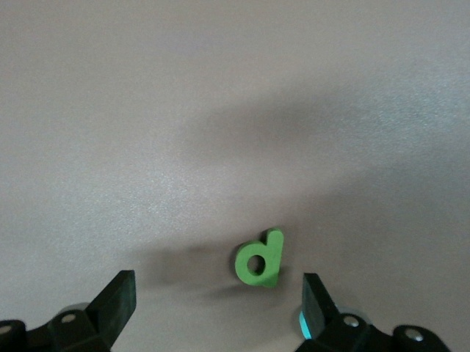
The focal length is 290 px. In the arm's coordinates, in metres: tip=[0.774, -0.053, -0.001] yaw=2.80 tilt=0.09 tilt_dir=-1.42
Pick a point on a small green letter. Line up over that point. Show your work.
Small green letter: pixel (269, 251)
Going straight down, the gripper lands at: (219, 286)
Offset right in the picture ≈ 0.028 m
Offset up in the picture ≈ 0.022 m
Picture right, in the arm's axes = (cos(yaw), sin(yaw)) = (cos(2.80), sin(2.80)) = (-0.942, 0.335)
Picture up, in the arm's axes = (-sin(yaw), cos(yaw)) = (-0.335, -0.942)
Move = offset right × picture right + offset up × picture up = 0.028 × (-0.942, 0.335) + 0.022 × (-0.335, -0.942) = (-0.034, -0.011) m
Goal = tip + move = (0.774, -0.053) + (-0.034, -0.011) = (0.740, -0.064) m
Length of the move = √((-0.034)² + (-0.011)²) = 0.036 m
Lined up to begin with (within 0.02 m)? 0.036 ≥ 0.02, so no
